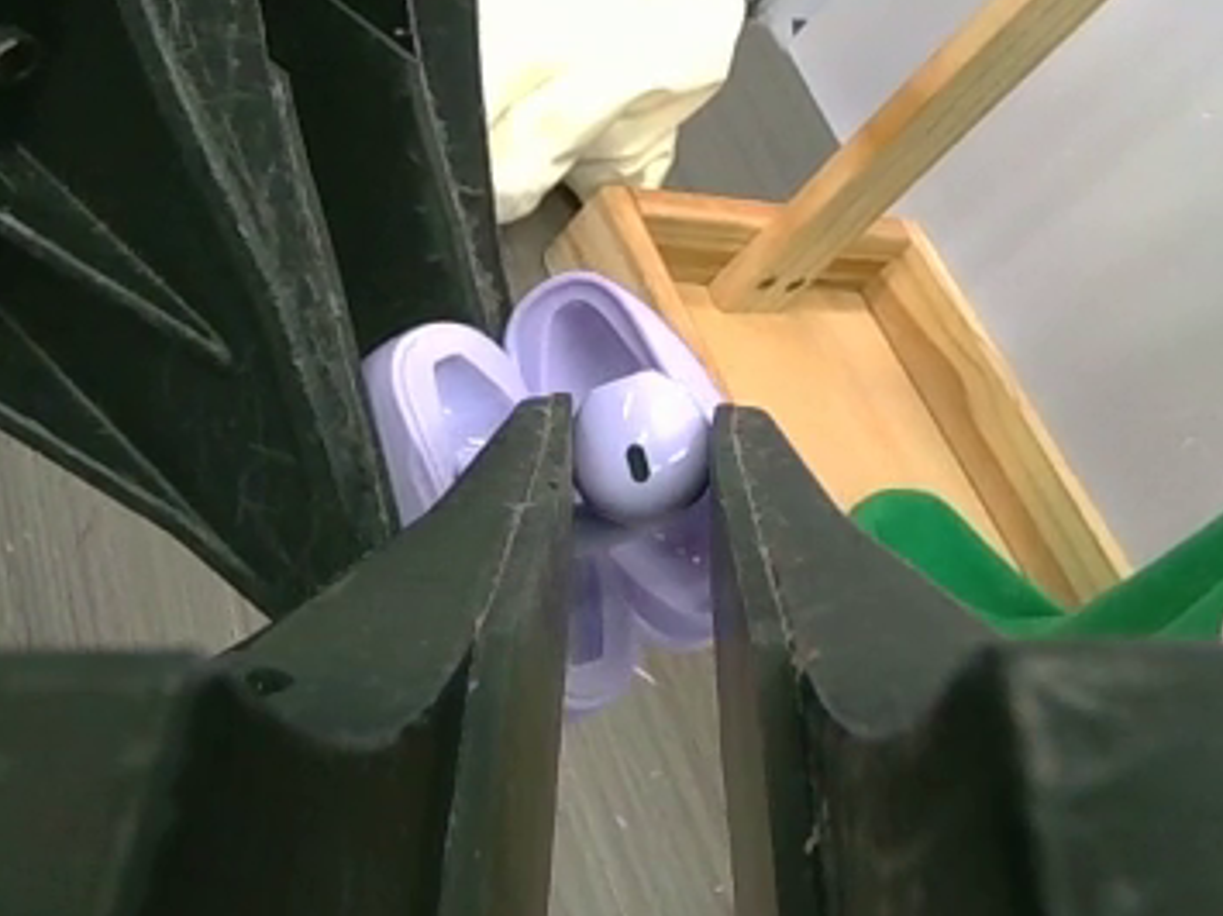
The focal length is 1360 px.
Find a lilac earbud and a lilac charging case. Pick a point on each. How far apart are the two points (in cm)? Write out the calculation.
Lilac earbud: pixel (645, 428), depth ≈ 13.9 cm
Lilac charging case: pixel (446, 383), depth ≈ 16.0 cm
Difference in the image plane ≈ 2.4 cm
Depth difference = 16.0 − 13.9 = 2.1 cm
Total distance = √(difference in the image plane² + depth difference²) = √(2.4² + 2.1²) = 3.2 cm
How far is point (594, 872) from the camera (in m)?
0.435
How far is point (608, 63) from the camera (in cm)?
57.1
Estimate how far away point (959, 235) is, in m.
0.840
